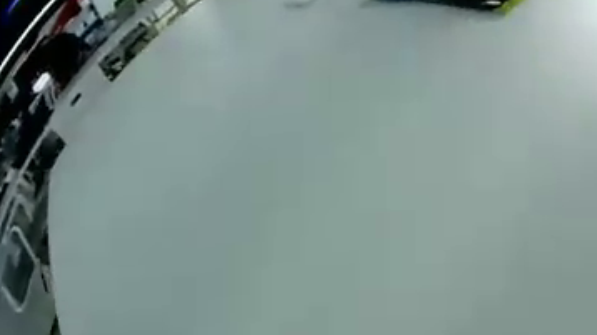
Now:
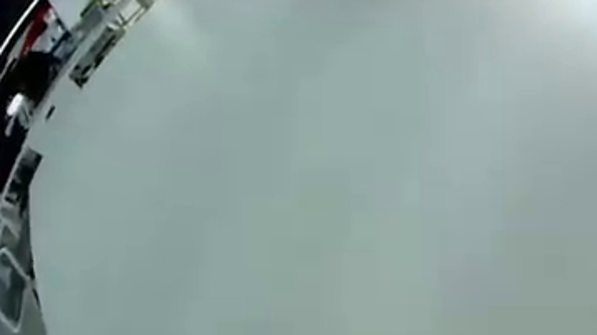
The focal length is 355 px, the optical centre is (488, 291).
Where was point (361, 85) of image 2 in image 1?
[410, 130]
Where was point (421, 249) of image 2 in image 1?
[475, 302]
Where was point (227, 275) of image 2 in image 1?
[272, 310]
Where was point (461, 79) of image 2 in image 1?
[509, 132]
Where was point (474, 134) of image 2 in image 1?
[524, 190]
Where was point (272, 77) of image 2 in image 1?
[316, 109]
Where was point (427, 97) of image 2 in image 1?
[478, 149]
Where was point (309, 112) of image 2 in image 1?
[358, 152]
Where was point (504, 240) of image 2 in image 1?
[553, 297]
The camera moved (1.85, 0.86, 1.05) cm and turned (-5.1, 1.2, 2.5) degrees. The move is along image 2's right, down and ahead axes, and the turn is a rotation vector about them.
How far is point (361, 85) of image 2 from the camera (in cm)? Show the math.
Match in image 1: (410, 130)
Lens distortion: too large to triangulate
Depth by eye ≈ 16.6 cm
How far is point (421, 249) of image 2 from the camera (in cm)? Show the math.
Match in image 1: (475, 302)
Lens distortion: small
Without the rotation = (475, 302) rotated by (5.1, -1.2, -2.5) degrees = (467, 271)
Disparity in x = 467 − 421 = 46 px
Pixels from centre = 467 − 488 = -21 px
Depth = (focal length × move right − pixels from centre × move ahead) / disparity = (355 × 1.85 − (-21) × 1.05) / 46 = (656.75 − (-22.05)) / 46 = 678.8 / 46 = 14.8 cm
